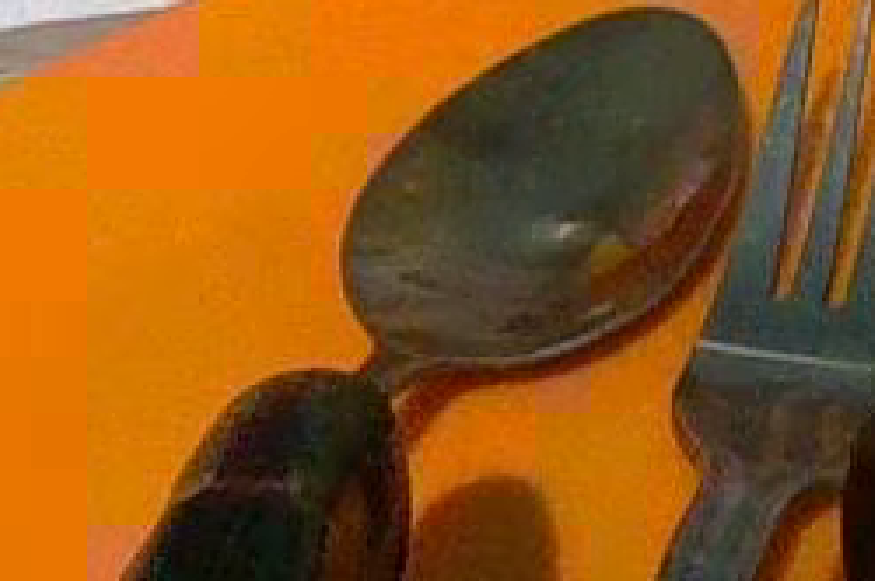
The spoon is how far from the fork? Reply in plain English.
Answer: The actual distance between the fork and the spoon is close to 2.9 cm.
Can you estimate how wide the spoon actually is? Reply in plain English.
Answer: The width of the spoon is 4.6 cm.
What's the distance from my viewpoint to the spoon? Reply in plain English.
Answer: Seen from the camera, the spoon lies at a depth of 14.1 cm.
